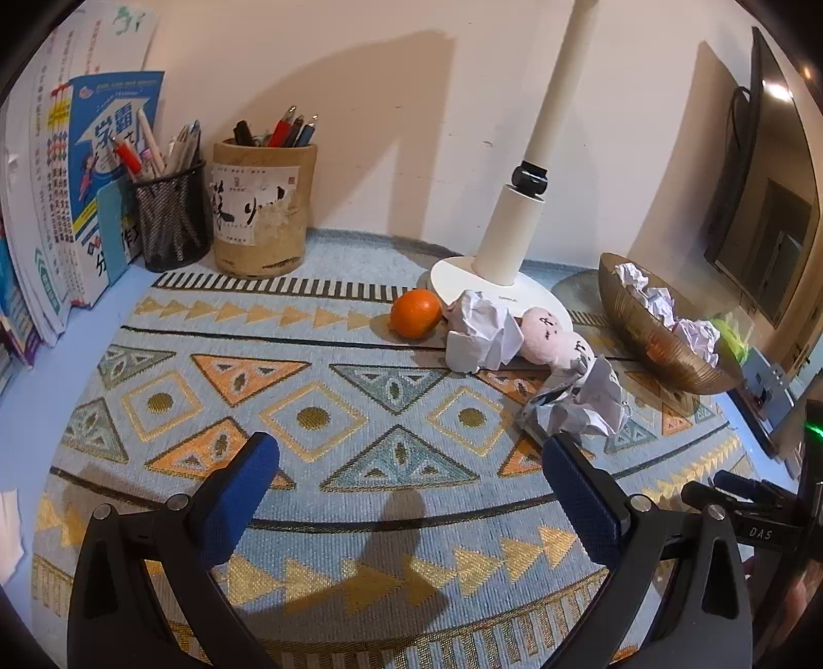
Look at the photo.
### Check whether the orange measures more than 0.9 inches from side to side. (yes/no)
Yes.

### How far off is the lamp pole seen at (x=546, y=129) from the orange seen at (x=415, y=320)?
8.5 inches.

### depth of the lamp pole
8.6 inches.

